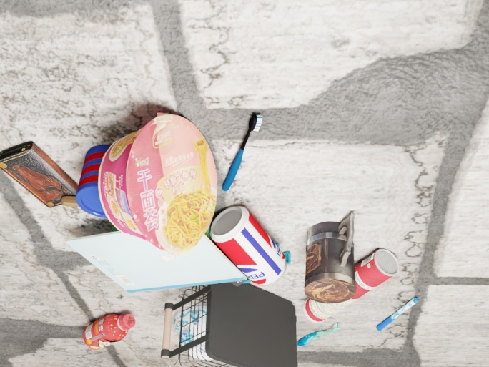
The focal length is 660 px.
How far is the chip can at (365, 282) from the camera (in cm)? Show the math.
Opposite edges: (306, 313), (395, 255)
True size across the line of sight ≈ 18.9 cm
Size in pixels = √((395 − 306)² + (313 − 255)²) = 106 px
Distance from the camera = focal length × true size ÷ size in pixels = 660 × 18.9 ÷ 106 = 117.7 cm
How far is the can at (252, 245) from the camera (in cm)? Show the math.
Opposite edges: (220, 211), (276, 280)
True size across the line of sight ≈ 14.1 cm
Size in pixels = √((276 − 220)² + (280 − 211)²) = 89 px
Distance from the camera = focal length × true size ÷ size in pixels = 660 × 14.1 ÷ 89 = 104.6 cm
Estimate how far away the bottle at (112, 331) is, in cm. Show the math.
Opposite edges: (83, 341), (134, 318)
True size across the line of sight ≈ 11.9 cm
Size in pixels = √((134 − 83)² + (341 − 318)²) = 56 px
Distance from the camera = focal length × true size ÷ size in pixels = 660 × 11.9 ÷ 56 = 140.2 cm
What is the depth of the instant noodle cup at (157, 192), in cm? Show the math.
Opposite edges: (173, 113), (173, 254)
True size across the line of sight ≈ 18.7 cm
Size in pixels = 254 − 113 = 141 px
Distance from the camera = focal length × true size ÷ size in pixels = 660 × 18.7 ÷ 141 = 87.5 cm
